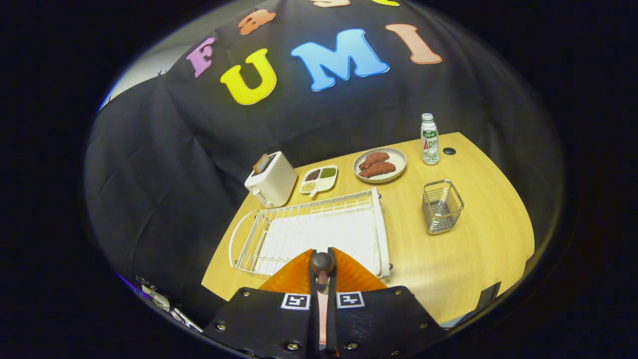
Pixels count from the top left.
Report the depth value at the white toaster at x=272, y=180.
Approximately 22.3 inches.

Depth to the bottle at x=429, y=139, please.
Its depth is about 15.9 inches.

What distance is there between the bottle at x=429, y=139 and the orange plate at x=295, y=280?
My estimate is 20.5 inches.

